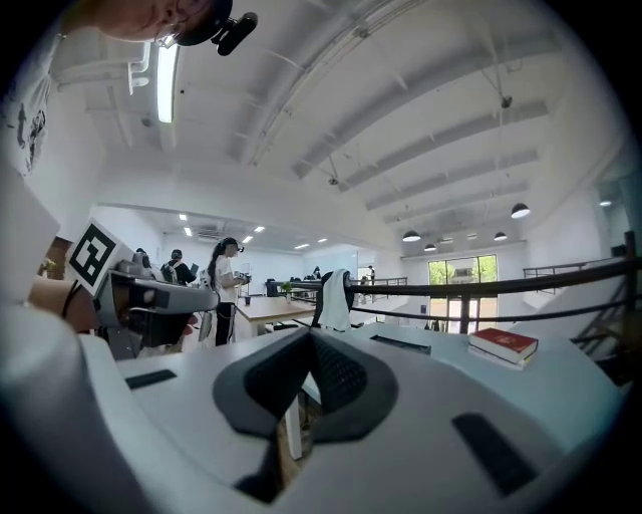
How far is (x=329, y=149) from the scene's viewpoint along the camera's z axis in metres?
2.67

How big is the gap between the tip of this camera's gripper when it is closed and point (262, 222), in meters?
3.26

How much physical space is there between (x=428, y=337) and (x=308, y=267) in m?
5.91

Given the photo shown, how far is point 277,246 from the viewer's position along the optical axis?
6.11 metres

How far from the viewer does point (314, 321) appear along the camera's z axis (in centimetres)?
140.8

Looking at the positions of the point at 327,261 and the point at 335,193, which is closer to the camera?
the point at 335,193

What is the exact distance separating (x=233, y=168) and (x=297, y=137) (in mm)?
1504

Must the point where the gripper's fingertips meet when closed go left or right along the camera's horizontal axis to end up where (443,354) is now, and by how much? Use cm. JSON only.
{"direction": "right", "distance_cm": 53.4}

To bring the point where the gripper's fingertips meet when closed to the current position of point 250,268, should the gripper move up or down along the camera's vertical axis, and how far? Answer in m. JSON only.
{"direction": "down", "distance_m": 0.499}

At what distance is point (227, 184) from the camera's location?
268.3 cm

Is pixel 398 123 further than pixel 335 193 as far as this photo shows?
No

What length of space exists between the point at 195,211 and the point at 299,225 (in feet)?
7.34

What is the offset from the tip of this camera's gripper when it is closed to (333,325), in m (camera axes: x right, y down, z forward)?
(0.150, 0.515, 1.054)

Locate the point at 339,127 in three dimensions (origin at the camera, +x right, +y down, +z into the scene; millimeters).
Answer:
(431, -2329, 2270)

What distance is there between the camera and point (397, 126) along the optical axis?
2.14 metres

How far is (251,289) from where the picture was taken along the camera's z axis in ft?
20.18

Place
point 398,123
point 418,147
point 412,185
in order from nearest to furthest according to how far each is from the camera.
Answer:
point 398,123, point 418,147, point 412,185

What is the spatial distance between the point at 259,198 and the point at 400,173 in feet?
11.78

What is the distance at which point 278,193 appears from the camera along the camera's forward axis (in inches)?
131.48

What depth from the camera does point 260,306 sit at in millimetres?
1785

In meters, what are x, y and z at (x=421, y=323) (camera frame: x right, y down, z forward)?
(4.755, 3.056, 5.674)

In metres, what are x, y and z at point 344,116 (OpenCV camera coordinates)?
(0.491, -2.377, 2.039)

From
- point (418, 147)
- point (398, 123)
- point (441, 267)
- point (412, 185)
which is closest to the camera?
point (398, 123)

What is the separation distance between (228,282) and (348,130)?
3.14 metres

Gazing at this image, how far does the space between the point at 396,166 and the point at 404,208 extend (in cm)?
226.7

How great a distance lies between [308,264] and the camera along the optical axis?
6.51 meters

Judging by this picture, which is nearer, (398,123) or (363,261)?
(398,123)
